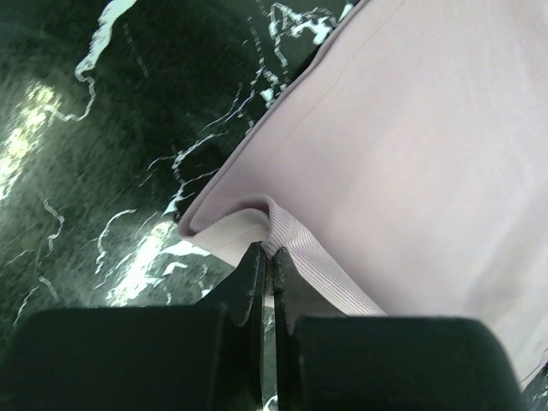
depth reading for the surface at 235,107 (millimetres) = 180
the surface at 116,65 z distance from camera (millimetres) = 152
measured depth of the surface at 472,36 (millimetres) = 228
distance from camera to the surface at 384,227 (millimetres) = 251
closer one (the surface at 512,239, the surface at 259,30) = surface at 259,30
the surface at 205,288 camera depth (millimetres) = 208
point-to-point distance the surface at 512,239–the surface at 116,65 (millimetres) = 367
